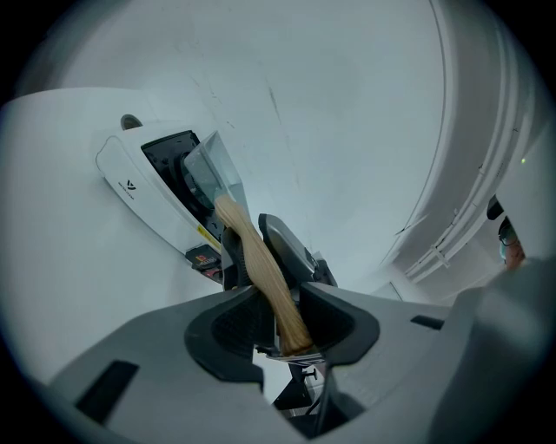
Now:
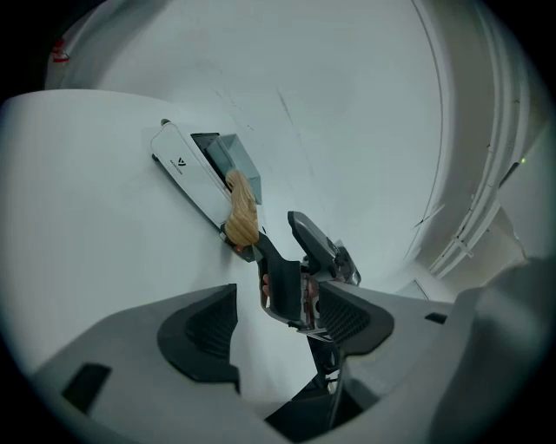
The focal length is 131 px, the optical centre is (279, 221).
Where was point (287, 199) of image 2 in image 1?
[267, 204]
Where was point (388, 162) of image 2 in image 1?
[381, 172]
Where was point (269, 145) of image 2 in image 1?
[251, 146]
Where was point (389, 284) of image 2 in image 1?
[369, 285]
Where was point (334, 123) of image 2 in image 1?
[328, 126]
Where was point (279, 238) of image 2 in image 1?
hidden
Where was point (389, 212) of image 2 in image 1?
[375, 221]
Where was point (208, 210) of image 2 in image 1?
[169, 236]
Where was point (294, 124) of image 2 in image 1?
[281, 124]
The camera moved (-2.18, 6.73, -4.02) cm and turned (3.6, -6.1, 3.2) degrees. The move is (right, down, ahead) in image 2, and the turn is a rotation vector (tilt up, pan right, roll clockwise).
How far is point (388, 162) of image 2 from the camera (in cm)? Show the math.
Match in image 1: (381, 172)
Lens distortion: too large to triangulate
Estimated depth ≈ 52.4 cm
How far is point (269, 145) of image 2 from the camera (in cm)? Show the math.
Match in image 1: (251, 146)
Lens distortion: too large to triangulate
Estimated depth ≈ 41.9 cm
